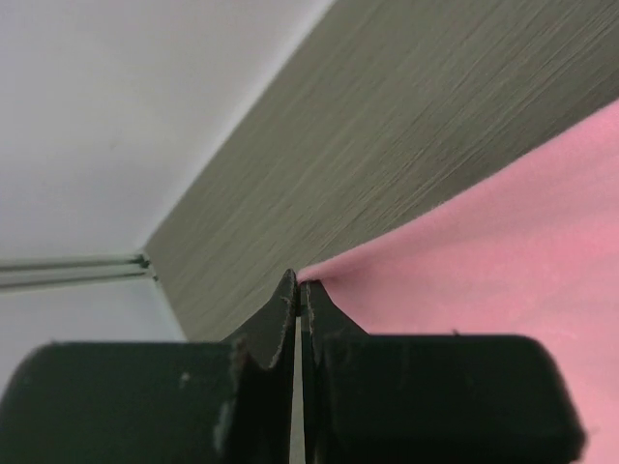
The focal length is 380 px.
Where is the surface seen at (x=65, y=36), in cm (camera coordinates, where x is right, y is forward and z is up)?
(-19.0, 29.1, 15.3)

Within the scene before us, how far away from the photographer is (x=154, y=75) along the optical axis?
14.11 inches

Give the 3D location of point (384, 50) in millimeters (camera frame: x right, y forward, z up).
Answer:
(68, 347, 169)

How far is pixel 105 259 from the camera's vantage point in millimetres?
540

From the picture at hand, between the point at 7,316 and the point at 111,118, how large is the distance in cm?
26.1

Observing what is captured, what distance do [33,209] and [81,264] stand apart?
125 mm

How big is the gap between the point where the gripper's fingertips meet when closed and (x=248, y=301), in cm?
30.0

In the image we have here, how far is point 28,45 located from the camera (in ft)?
0.927

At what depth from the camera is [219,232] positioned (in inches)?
18.16

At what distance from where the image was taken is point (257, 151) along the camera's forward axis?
42.9cm

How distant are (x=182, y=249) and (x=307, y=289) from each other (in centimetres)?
40.8

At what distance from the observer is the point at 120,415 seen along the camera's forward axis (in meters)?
0.030

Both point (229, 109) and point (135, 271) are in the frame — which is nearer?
point (229, 109)

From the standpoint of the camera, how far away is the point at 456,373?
0.033 m

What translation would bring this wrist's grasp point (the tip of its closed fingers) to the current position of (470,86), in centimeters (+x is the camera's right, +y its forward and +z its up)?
(13.4, 15.8, 13.9)

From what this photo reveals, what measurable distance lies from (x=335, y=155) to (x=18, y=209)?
1.098ft

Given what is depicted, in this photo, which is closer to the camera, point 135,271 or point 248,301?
point 248,301

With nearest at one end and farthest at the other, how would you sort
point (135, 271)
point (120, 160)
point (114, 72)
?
point (114, 72) < point (120, 160) < point (135, 271)

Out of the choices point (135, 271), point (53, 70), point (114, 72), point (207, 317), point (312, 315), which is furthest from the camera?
point (135, 271)

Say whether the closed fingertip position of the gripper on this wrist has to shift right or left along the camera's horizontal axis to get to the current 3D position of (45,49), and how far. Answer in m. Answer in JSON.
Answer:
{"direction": "left", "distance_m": 0.202}

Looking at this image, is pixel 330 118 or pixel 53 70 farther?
pixel 330 118

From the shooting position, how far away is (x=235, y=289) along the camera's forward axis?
0.446 meters

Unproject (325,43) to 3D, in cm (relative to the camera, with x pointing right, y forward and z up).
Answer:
(1.5, 38.1, 19.2)

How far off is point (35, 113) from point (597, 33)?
44.4 centimetres

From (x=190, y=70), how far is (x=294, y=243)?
0.202 m

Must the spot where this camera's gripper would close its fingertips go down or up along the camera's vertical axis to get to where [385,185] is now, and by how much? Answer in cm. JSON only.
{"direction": "up", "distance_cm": 6.3}

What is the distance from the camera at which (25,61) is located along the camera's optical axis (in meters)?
0.289
